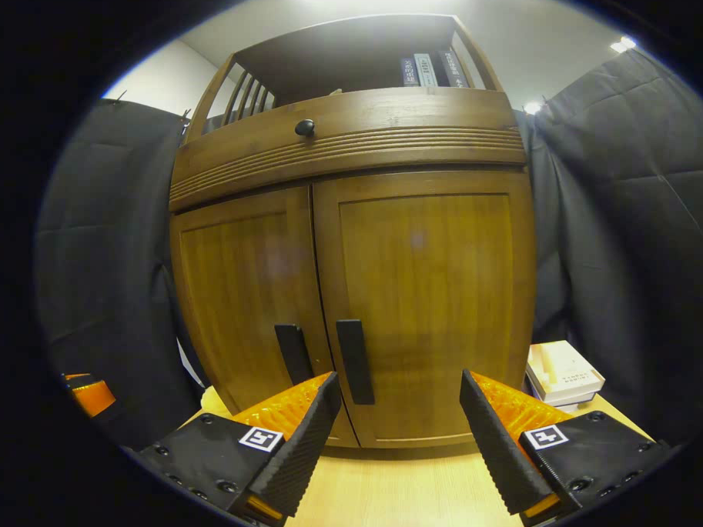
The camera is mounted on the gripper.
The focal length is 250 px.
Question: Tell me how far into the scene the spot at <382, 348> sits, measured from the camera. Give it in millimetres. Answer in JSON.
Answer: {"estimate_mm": 303}

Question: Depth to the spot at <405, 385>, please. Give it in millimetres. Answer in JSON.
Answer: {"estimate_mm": 305}

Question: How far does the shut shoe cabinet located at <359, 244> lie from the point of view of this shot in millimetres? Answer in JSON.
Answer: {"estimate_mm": 292}

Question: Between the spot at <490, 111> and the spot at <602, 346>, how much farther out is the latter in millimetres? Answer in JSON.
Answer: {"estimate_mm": 273}

